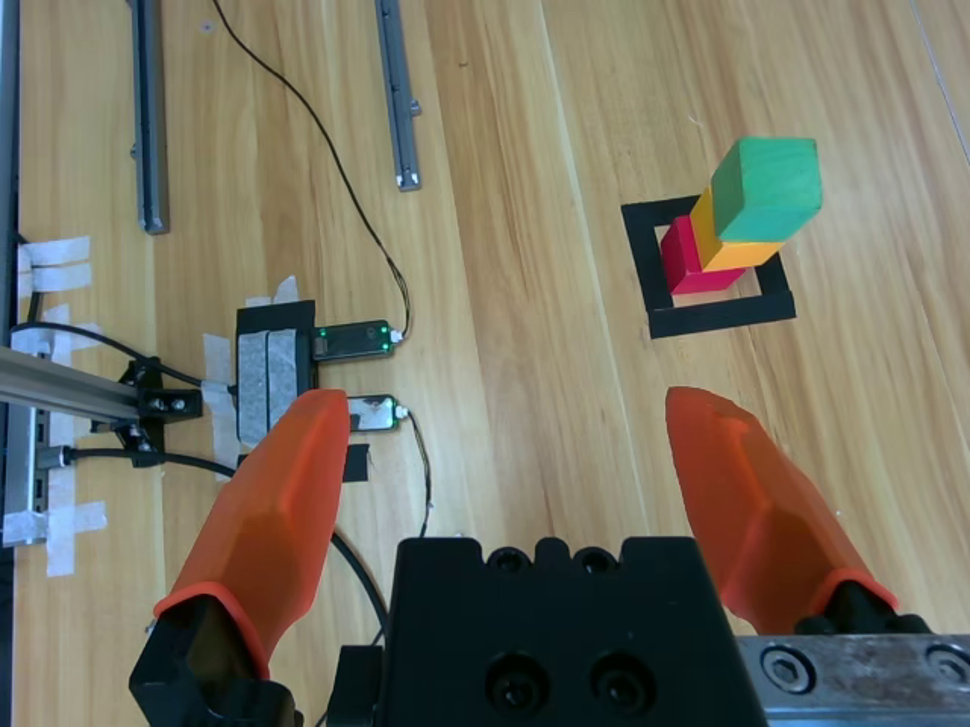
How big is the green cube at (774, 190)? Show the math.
Real size ≈ 5.4 cm
Endpoints: (713, 190), (820, 190)
Size in pixels = 820 - 713 = 107 px
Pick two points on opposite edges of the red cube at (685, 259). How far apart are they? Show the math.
Real size ≈ 5.0 cm
Endpoints: (663, 239), (718, 289)
Size in pixels = √((718 - 663)² + (289 - 239)²) = 74 px
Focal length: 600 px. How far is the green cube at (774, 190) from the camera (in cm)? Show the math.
Distance from the camera = focal length × real size / size in pixels = 600 × 5.4 / 107 = 30.3 cm
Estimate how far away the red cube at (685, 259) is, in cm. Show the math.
Distance from the camera = focal length × real size / size in pixels = 600 × 5.0 / 74 = 40.5 cm
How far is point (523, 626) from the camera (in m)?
0.072
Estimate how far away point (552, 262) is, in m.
0.422
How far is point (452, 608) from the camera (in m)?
0.074
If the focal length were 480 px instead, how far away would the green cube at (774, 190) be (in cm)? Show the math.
Distance from the camera = focal length × real size / size in pixels = 480 × 5.4 / 107 = 24.2 cm
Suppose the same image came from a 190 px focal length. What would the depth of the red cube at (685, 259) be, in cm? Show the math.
Distance from the camera = focal length × real size / size in pixels = 190 × 5.0 / 74 = 12.8 cm
